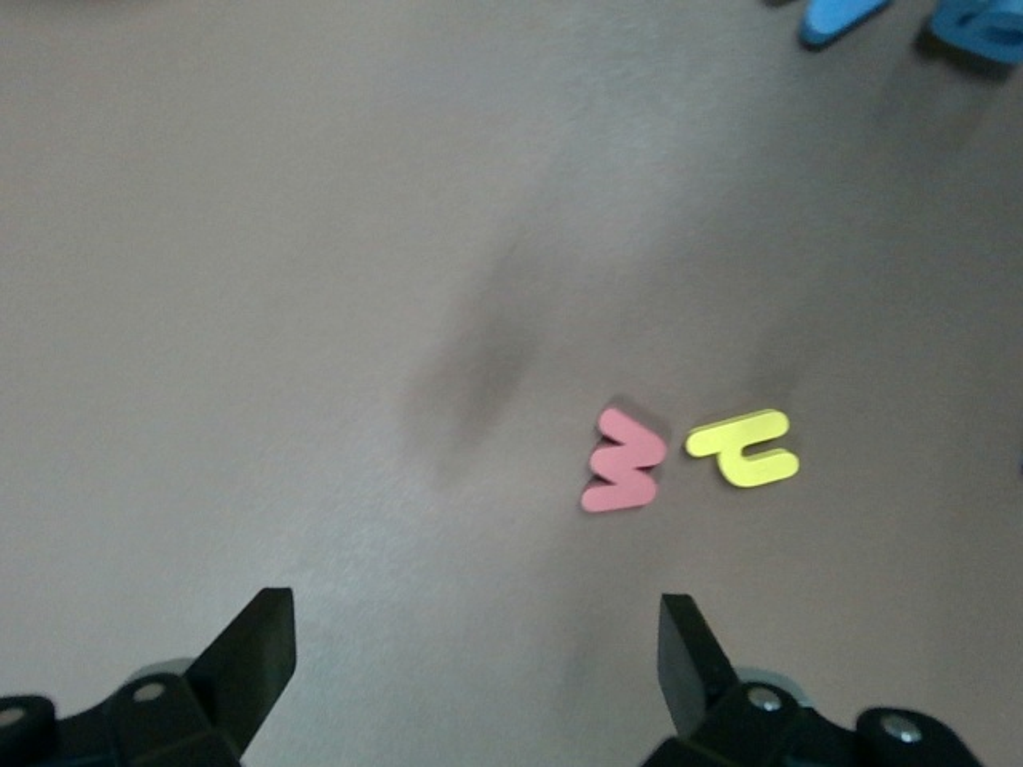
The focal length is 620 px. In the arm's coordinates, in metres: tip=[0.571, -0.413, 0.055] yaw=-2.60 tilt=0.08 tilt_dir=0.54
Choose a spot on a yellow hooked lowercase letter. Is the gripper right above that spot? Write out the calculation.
Yellow hooked lowercase letter: pixel (739, 433)
Where the gripper would land: (502, 546)
Gap right in the picture ≈ 0.081 m
Gap up in the picture ≈ 0.042 m
Picture right, in the arm's axes = (cos(yaw), sin(yaw)) = (cos(-2.60), sin(-2.60)) = (-0.857, -0.516)
Picture up, in the arm's axes = (-sin(yaw), cos(yaw)) = (0.516, -0.857)
Move = gap right × picture right + gap up × picture up = 0.081 × (-0.857, -0.516) + 0.042 × (0.516, -0.857) = (-0.048, -0.078) m
Target = tip + move = (0.571, -0.413) + (-0.048, -0.078) = (0.523, -0.491) m
Distance to move = √((-0.048)² + (-0.078)²) = 0.092 m
Lined up (within 0.02 m)? 0.092 ≥ 0.02, so no
